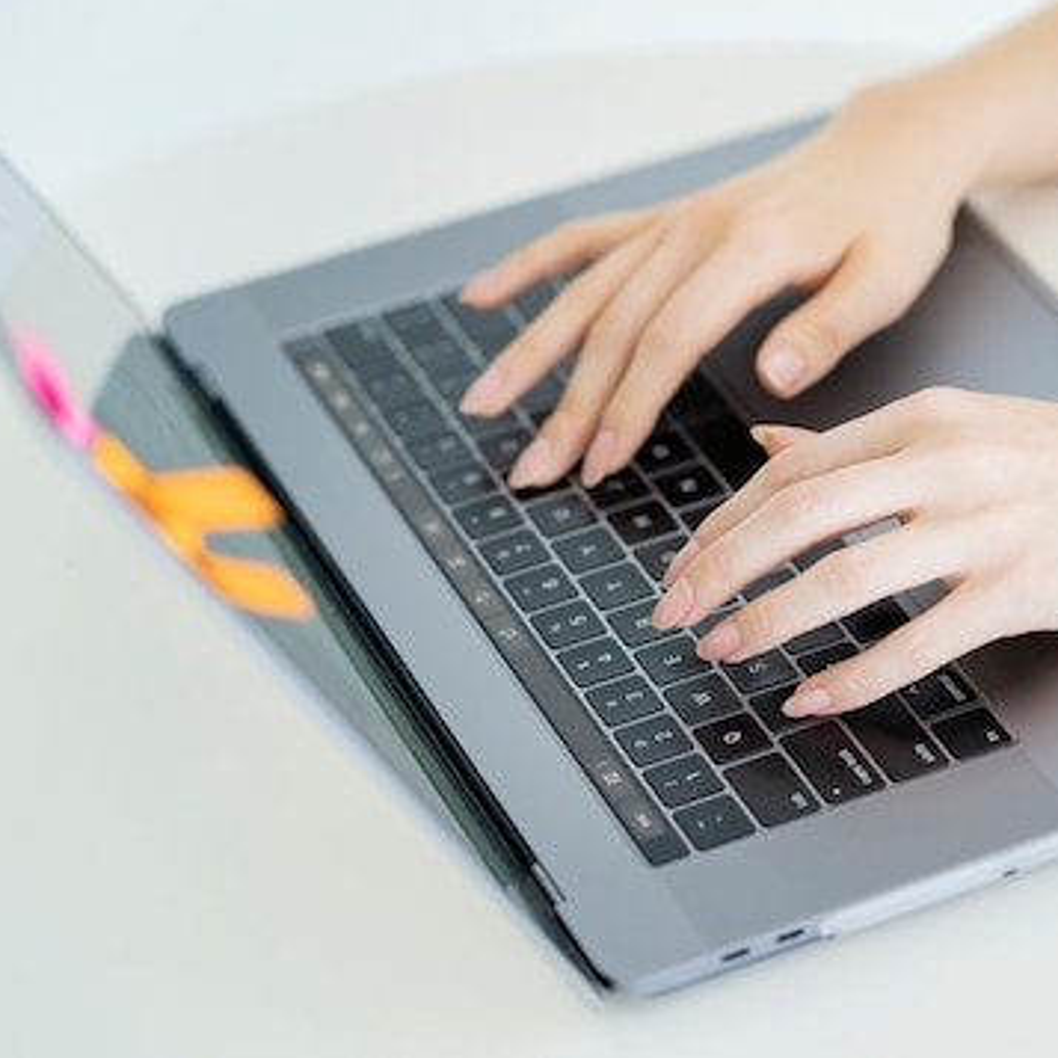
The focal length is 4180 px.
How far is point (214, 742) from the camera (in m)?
1.21
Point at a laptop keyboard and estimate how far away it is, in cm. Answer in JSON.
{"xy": [609, 591], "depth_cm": 123.1}
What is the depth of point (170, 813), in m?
1.19
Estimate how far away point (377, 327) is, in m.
1.35
